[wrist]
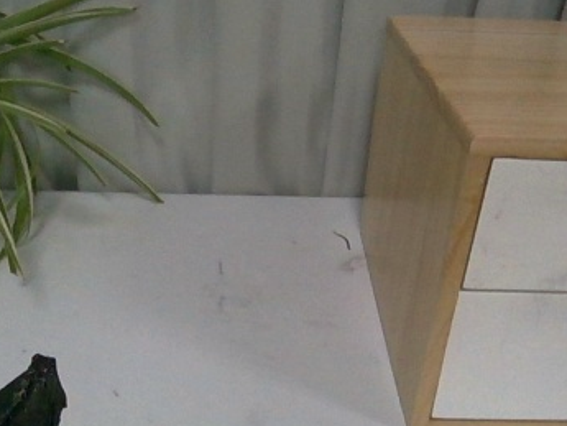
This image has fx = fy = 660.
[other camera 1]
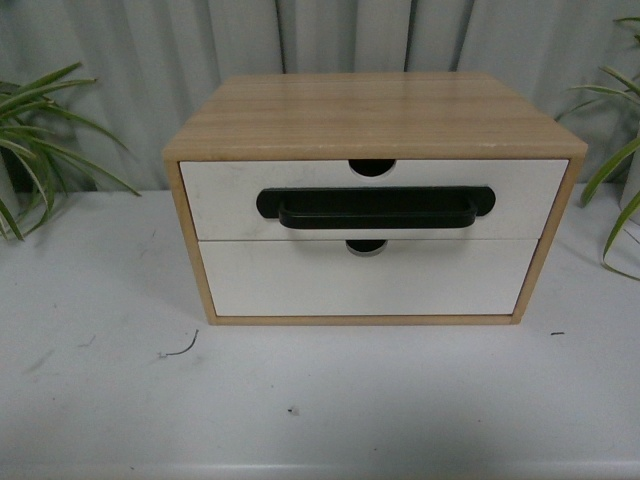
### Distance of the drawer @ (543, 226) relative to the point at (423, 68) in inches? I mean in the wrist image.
Roughly 5.4 in in a straight line.

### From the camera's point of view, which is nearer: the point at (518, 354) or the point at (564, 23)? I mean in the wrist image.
It looks like the point at (518, 354) is nearer.

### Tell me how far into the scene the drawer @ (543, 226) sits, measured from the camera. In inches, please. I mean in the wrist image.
It's 13.7 in away.

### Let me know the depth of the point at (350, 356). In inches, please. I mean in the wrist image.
Close to 19.6 in.

